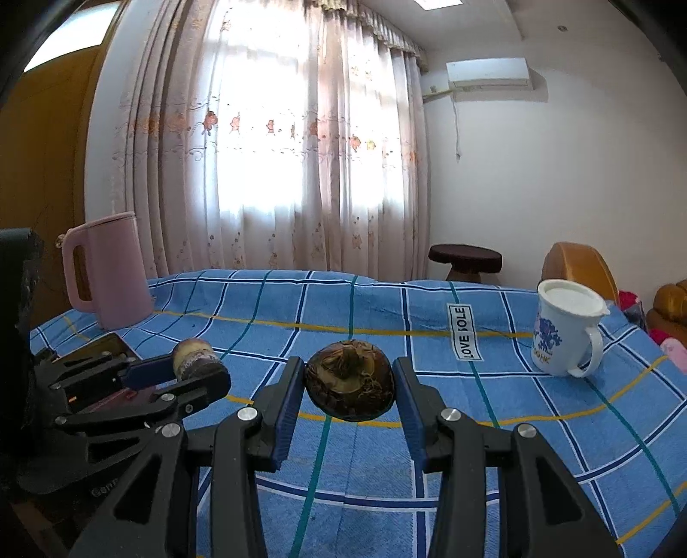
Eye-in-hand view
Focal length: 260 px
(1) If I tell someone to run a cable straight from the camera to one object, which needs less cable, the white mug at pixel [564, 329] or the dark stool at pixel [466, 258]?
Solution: the white mug
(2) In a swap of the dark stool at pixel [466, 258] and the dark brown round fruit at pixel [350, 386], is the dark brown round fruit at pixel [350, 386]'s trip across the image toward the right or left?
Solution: right
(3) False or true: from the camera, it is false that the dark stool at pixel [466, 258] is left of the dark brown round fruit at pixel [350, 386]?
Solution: true
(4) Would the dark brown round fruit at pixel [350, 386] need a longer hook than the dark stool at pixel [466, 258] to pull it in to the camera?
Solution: no
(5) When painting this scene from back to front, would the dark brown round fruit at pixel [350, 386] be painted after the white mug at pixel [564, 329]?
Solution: yes
